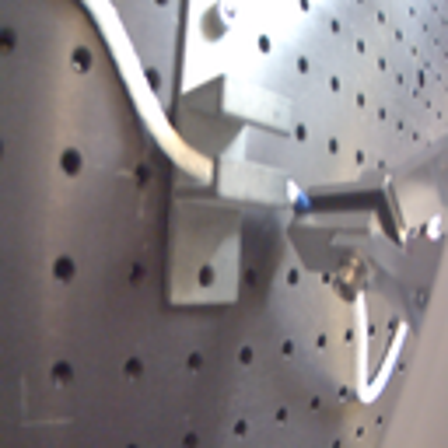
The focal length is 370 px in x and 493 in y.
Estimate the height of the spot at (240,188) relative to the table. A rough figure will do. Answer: 3 cm.
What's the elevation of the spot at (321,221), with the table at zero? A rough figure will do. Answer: 3 cm.
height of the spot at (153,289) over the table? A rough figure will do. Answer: 0 cm.
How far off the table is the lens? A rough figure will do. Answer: 11 cm.
